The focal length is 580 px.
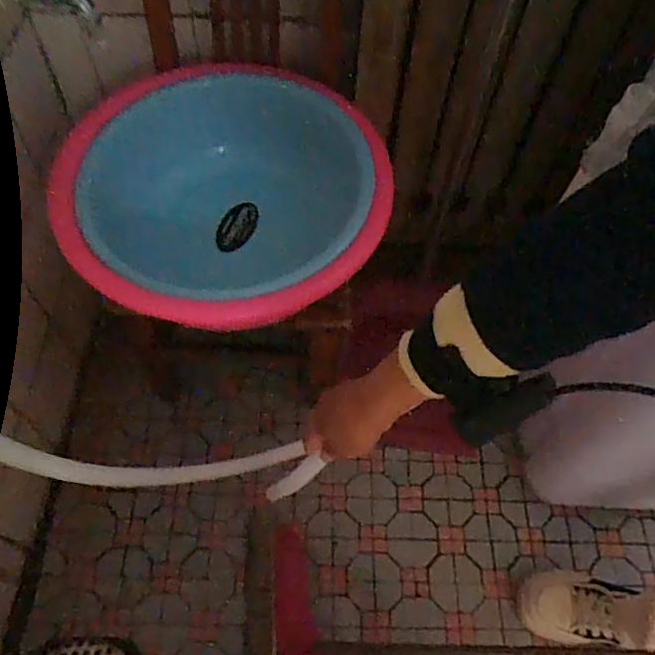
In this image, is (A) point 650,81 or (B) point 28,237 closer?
(A) point 650,81

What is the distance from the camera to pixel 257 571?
2.792 feet

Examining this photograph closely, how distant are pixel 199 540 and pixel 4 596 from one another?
0.887 ft

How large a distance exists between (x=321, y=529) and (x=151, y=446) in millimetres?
298

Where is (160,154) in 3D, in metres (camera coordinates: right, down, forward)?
(-0.209, -0.217, 0.731)

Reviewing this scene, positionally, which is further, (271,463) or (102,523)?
(102,523)

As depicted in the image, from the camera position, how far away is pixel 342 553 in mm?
873

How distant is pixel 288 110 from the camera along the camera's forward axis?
0.718 meters

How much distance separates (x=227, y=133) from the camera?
0.731m

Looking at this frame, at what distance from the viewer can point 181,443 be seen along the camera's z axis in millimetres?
943

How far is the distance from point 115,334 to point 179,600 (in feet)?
1.333

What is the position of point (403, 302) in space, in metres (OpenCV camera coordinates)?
(0.119, -0.040, 0.907)

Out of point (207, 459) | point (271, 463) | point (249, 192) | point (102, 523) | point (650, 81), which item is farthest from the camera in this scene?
point (207, 459)

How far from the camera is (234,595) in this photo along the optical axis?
0.842 metres

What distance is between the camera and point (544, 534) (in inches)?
35.26

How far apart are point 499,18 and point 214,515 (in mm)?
753

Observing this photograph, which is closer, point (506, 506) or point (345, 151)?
point (345, 151)

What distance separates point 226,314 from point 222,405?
0.400 m

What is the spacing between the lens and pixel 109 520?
0.864m

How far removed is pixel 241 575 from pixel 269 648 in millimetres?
103

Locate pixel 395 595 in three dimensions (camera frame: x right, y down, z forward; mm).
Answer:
(99, 391, 850)

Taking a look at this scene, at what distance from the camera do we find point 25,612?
0.813m

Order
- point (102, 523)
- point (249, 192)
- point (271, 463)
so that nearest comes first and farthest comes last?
point (271, 463), point (249, 192), point (102, 523)
